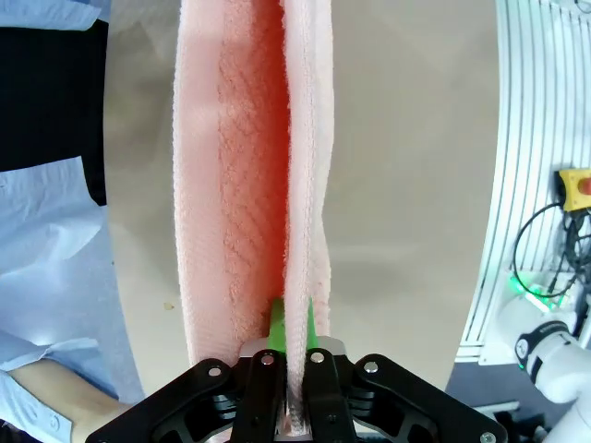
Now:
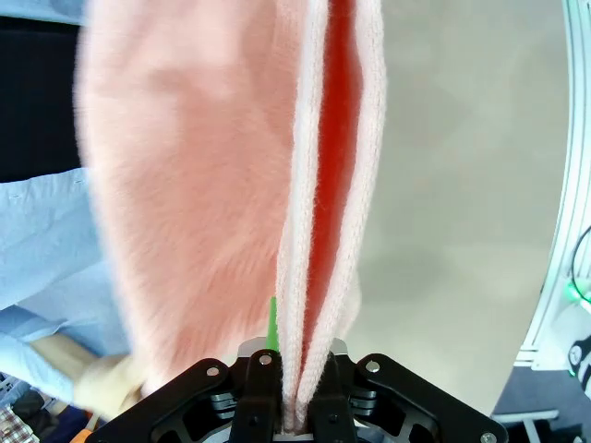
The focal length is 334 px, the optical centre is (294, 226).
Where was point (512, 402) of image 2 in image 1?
[468, 397]
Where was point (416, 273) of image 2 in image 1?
[340, 271]
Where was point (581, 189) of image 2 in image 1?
[520, 181]
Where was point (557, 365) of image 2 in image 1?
[504, 359]
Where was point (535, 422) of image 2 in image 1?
[496, 414]
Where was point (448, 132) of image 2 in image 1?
[367, 126]
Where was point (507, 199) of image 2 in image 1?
[433, 193]
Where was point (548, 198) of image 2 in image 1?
[478, 190]
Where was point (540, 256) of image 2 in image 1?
[473, 249]
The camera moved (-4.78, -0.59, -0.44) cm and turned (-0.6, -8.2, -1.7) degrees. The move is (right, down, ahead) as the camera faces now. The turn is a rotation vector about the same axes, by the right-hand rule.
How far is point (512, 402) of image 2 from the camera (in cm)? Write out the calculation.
In image 1: (468, 397)
Lens distortion: too large to triangulate
Depth: about 148.5 cm
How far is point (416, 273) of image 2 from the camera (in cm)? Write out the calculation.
In image 1: (340, 271)
Lens distortion: too large to triangulate
Depth: about 47.1 cm
